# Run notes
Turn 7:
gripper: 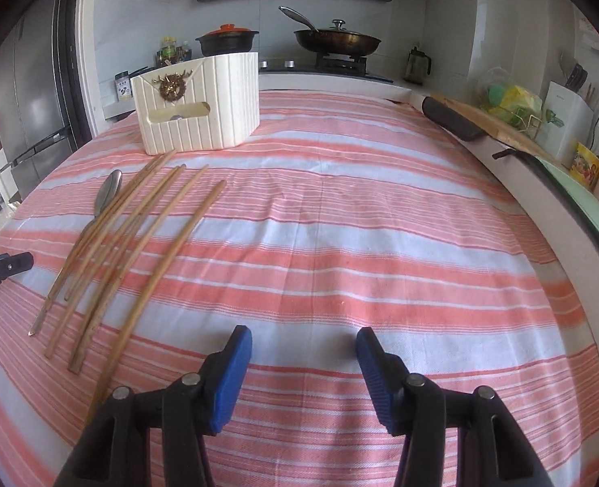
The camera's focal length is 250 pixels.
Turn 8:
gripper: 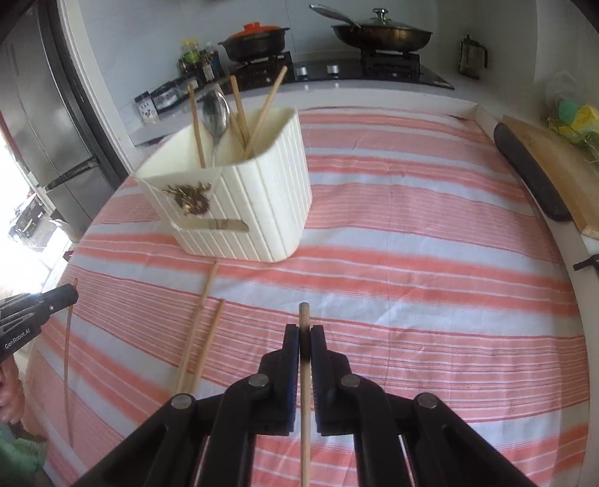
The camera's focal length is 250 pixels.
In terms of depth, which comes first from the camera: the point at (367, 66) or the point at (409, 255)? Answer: the point at (409, 255)
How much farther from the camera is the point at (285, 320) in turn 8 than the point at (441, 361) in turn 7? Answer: 11.5 cm
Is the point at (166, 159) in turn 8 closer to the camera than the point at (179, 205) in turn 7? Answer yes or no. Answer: no
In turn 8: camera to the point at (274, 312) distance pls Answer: 23.2 cm
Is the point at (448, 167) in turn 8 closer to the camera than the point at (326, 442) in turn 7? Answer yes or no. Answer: no
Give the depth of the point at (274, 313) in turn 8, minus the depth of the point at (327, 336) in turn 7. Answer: 10.9 cm
